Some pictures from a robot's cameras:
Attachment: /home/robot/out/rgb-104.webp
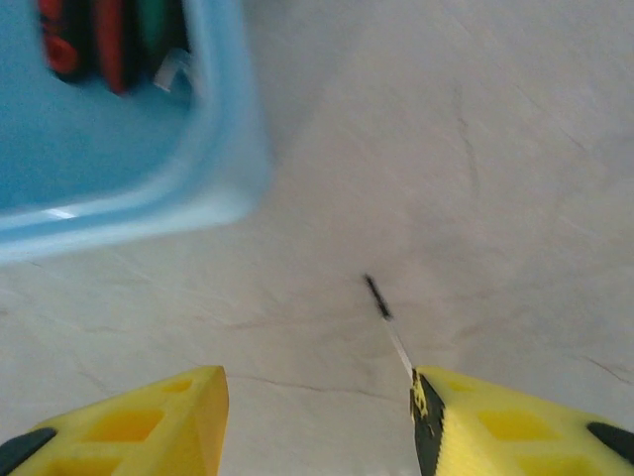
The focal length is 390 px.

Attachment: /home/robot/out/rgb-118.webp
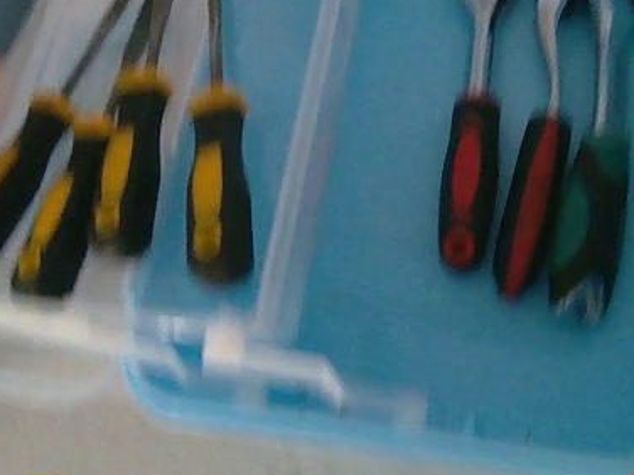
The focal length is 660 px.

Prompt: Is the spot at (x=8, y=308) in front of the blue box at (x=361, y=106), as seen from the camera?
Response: Yes

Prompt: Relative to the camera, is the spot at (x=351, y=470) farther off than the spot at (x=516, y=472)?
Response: Yes

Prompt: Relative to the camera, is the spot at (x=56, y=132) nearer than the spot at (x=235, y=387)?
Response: No

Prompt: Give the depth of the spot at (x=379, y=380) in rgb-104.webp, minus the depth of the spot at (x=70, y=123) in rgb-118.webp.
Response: -0.082 m

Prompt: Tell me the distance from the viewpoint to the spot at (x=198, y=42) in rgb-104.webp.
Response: 0.072 m

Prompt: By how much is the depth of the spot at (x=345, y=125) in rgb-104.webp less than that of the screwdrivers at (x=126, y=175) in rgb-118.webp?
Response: 0.051 m

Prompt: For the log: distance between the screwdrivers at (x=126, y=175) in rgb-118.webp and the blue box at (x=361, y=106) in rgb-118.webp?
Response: 0.117 m

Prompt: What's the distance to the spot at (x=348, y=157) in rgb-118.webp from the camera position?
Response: 0.269 m

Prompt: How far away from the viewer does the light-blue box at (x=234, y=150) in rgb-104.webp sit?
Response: 0.073 m

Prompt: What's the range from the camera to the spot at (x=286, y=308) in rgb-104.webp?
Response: 0.139 m

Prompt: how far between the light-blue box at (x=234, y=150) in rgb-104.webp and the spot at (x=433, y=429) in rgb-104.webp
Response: 0.067 m

